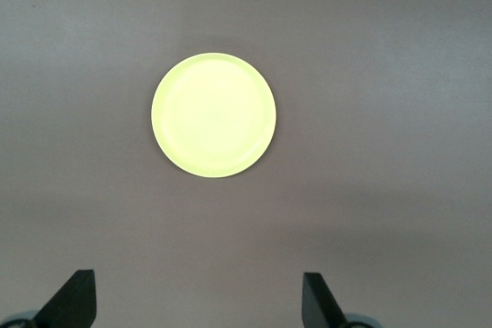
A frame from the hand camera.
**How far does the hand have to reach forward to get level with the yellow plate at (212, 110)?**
382 millimeters

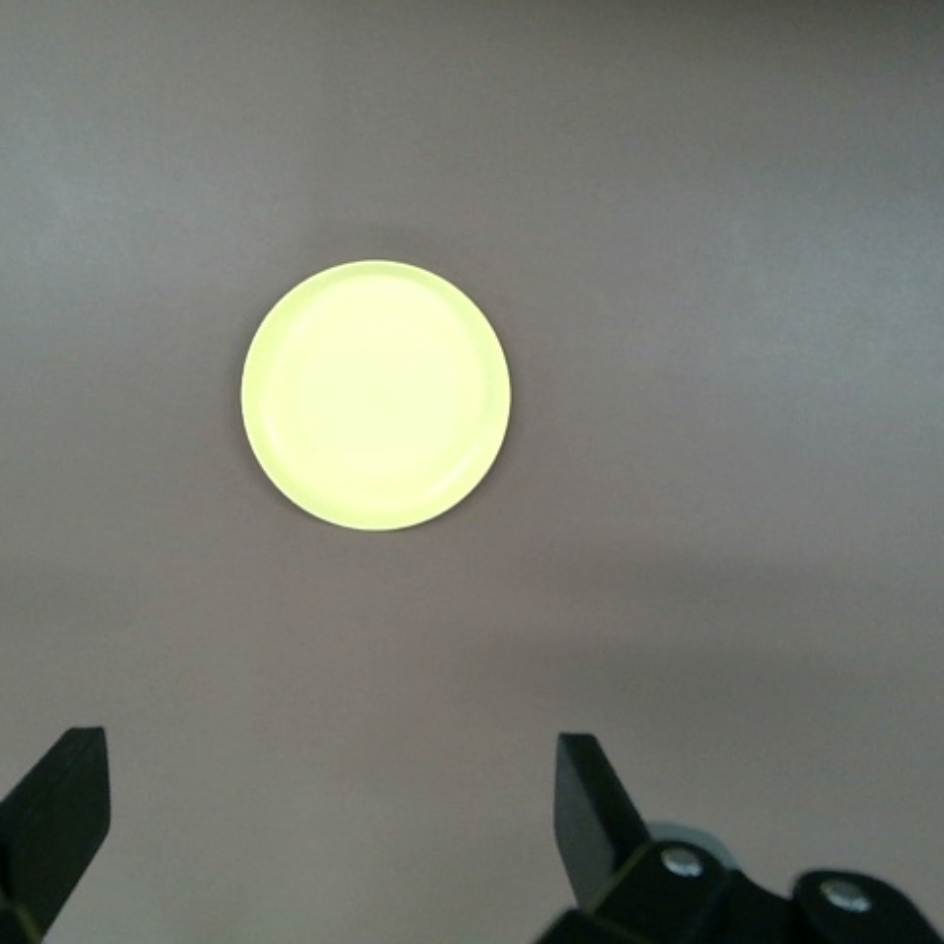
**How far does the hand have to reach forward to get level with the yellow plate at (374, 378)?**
382 millimeters

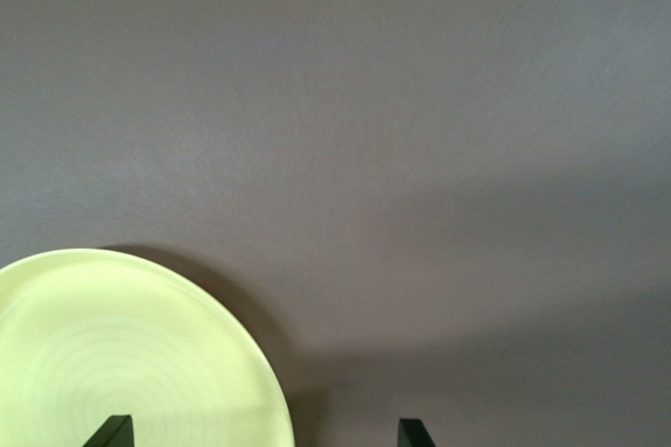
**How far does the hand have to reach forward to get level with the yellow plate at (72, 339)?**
57 millimeters

